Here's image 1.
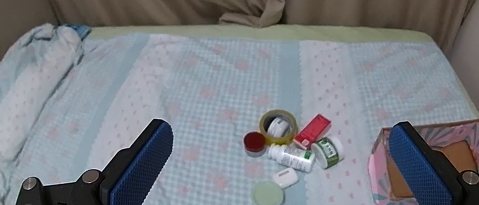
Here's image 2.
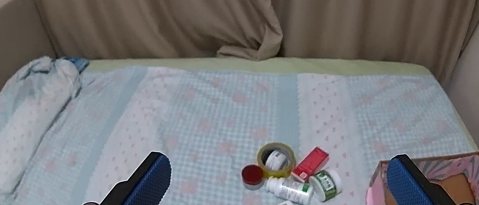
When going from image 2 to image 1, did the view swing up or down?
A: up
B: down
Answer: B
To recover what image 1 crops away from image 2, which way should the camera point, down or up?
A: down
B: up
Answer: B
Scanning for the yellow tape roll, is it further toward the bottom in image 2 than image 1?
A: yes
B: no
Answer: A
